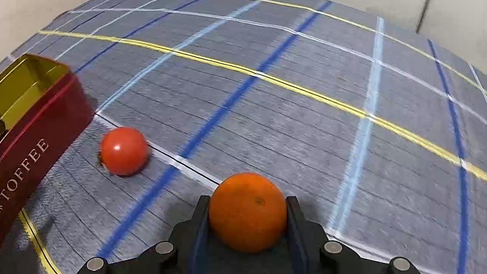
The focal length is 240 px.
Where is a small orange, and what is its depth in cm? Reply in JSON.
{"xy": [247, 210], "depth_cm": 9.7}
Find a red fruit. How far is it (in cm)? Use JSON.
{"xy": [124, 147], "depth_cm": 12.5}
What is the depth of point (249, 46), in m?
0.241
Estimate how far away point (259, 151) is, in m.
0.153
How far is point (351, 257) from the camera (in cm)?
6.9
